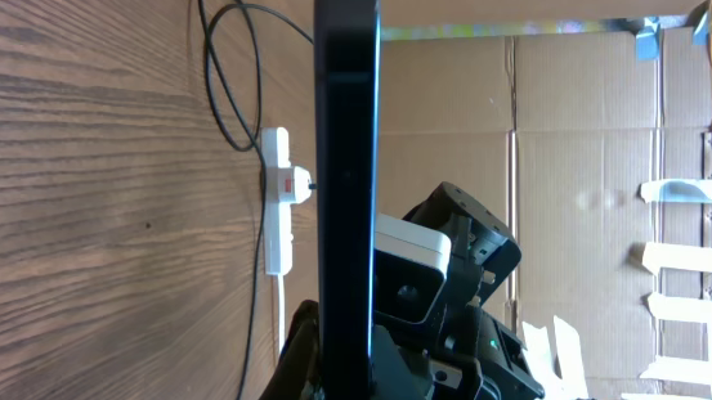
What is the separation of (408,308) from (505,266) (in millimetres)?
107

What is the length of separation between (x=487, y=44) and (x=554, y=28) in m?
0.144

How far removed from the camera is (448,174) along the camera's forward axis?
94.5 centimetres

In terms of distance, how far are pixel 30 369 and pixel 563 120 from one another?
3.192ft

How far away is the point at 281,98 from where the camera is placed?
0.670 meters

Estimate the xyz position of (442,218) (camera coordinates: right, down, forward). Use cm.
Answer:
(5.3, 1.1, 25.9)

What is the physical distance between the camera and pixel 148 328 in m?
0.310

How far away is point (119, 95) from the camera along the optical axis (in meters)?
0.279

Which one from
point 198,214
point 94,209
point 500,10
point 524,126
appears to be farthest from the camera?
point 524,126

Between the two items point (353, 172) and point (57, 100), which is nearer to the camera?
point (353, 172)

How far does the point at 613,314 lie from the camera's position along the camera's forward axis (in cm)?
91.4

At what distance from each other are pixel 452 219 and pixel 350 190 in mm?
195

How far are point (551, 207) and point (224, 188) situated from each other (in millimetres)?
745

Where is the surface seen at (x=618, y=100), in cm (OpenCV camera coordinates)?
(56.6, -21.4, 89.8)

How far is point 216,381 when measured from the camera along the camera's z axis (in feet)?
1.388

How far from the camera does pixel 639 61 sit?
0.888 m

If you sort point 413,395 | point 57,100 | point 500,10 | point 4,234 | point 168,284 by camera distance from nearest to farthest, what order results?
point 413,395
point 4,234
point 57,100
point 168,284
point 500,10

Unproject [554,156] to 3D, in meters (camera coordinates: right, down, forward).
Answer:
(0.436, -0.096, 0.920)

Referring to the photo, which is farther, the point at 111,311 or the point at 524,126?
the point at 524,126

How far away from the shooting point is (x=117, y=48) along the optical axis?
0.912 ft

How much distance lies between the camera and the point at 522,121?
0.924 m

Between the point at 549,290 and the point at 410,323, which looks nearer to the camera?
the point at 410,323

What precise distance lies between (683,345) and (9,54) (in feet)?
3.865
